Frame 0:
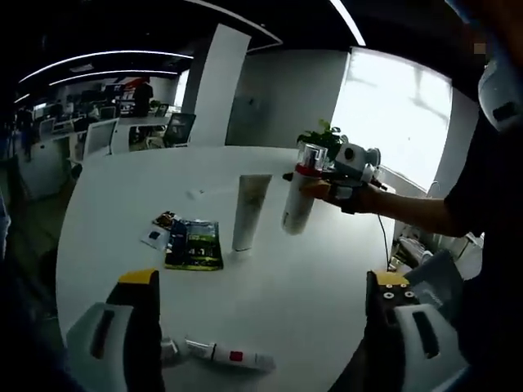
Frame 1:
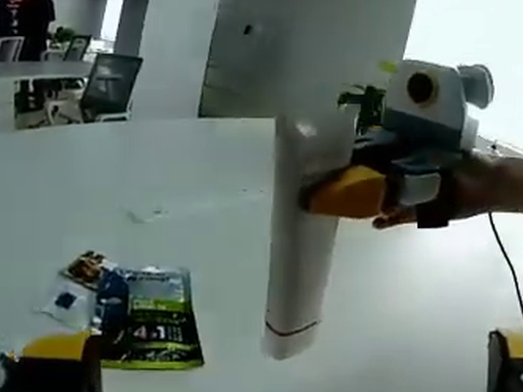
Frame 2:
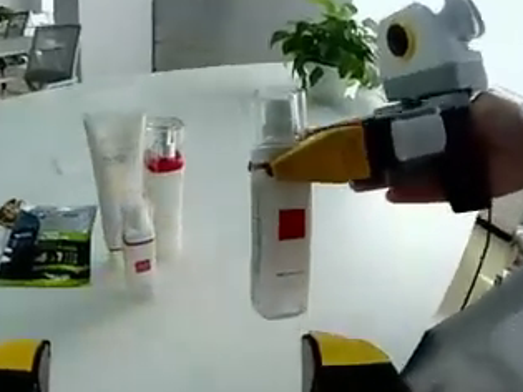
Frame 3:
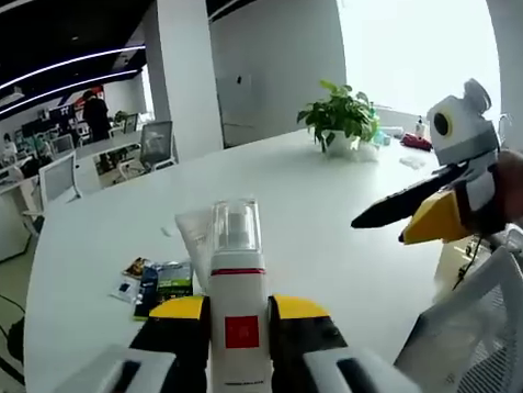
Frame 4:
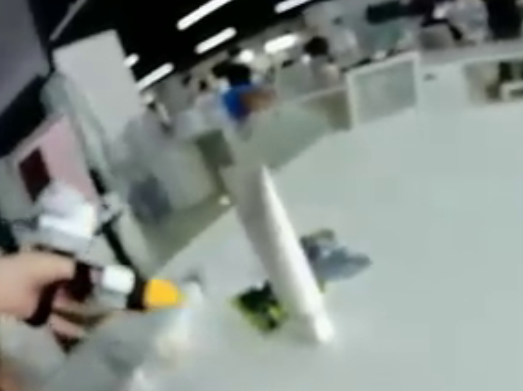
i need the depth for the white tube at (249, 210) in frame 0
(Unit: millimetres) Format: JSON {"estimate_mm": 285}
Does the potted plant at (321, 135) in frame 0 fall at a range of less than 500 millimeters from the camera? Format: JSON {"estimate": false}
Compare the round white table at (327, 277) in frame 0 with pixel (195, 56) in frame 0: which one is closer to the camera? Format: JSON {"estimate": "round white table at (327, 277) in frame 0"}
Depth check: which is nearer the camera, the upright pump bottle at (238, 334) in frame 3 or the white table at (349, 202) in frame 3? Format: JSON {"estimate": "upright pump bottle"}
